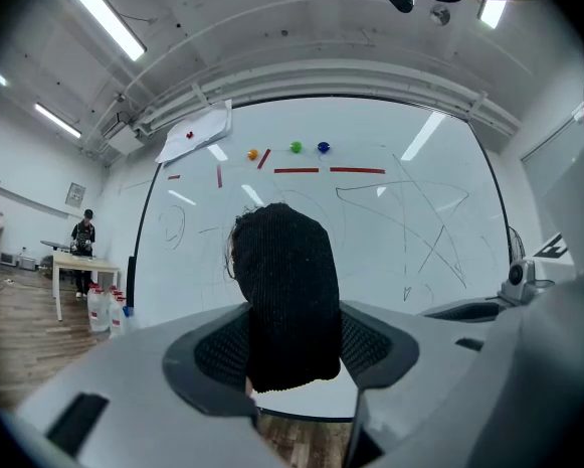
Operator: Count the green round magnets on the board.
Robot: There is one green round magnet.
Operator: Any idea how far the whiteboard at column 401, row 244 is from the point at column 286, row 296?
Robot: 0.297 meters
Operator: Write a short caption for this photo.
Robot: Gripper holding a black knitted item before a whiteboard
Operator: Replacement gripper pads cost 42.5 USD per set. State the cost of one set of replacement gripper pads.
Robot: One set of replacement gripper pads costs 42.5 USD.
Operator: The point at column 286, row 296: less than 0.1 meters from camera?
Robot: yes
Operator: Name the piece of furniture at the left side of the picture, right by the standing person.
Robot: A table
